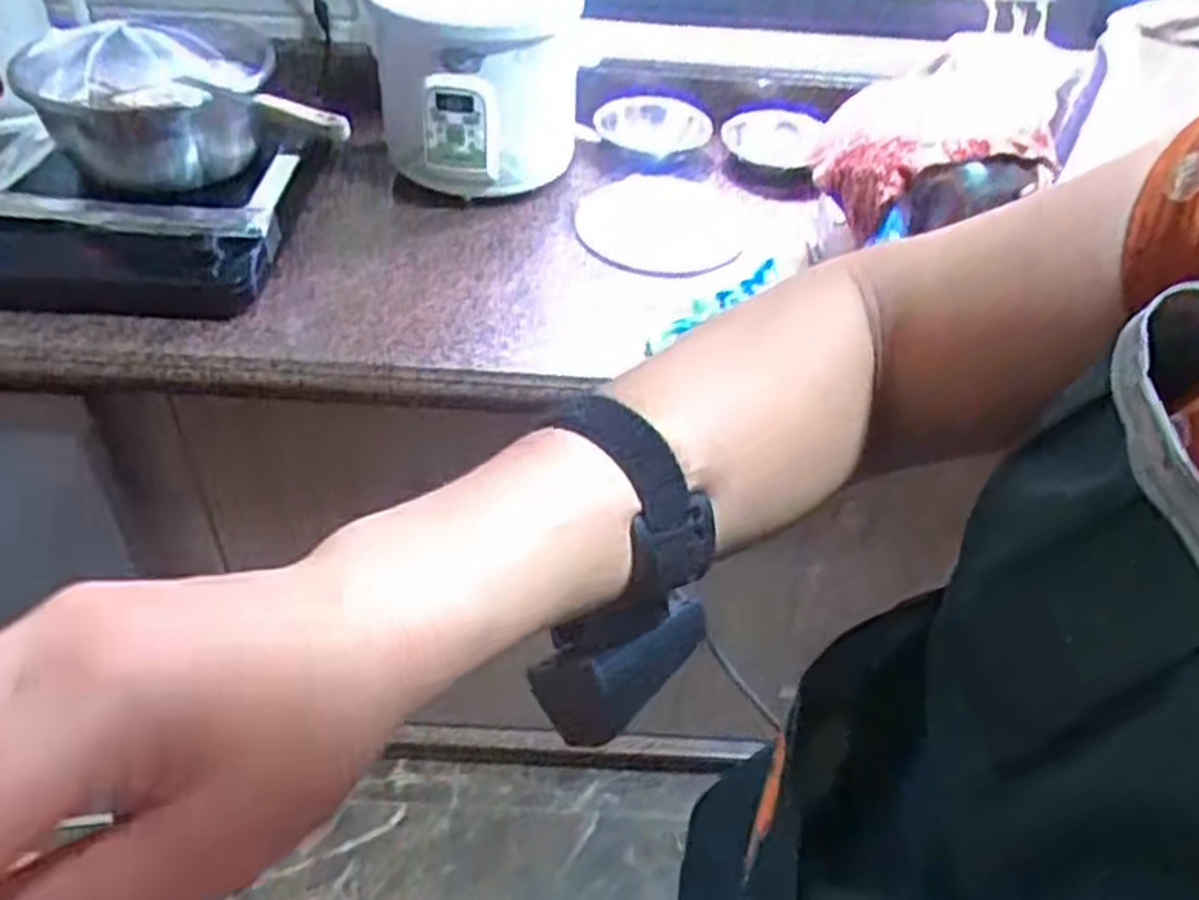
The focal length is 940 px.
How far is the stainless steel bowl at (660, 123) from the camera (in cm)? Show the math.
Opposite edges: (597, 109), (709, 141)
Real size ≈ 17.1 cm
Apparent size = √((709 - 597)² + (141 - 109)²) = 116 px
Depth = focal length × real size / apparent size = 940 × 17.1 / 116 = 138.6 cm
